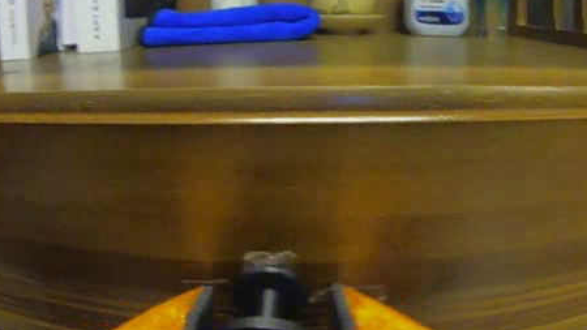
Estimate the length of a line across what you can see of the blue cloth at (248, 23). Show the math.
Real size ≈ 13.2 cm
Edges: (143, 28), (319, 20)
Size in pixels = √((319 − 143)² + (28 − 20)²) = 176 px
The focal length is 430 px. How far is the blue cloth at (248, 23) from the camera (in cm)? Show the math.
Distance from the camera = focal length × real size ÷ size in pixels = 430 × 13.2 ÷ 176 = 32.2 cm
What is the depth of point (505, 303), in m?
0.142
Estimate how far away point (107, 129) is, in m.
0.128
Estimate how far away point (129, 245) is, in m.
0.139
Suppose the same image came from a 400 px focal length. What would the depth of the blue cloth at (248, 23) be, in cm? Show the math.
Distance from the camera = focal length × real size ÷ size in pixels = 400 × 13.2 ÷ 176 = 30.0 cm
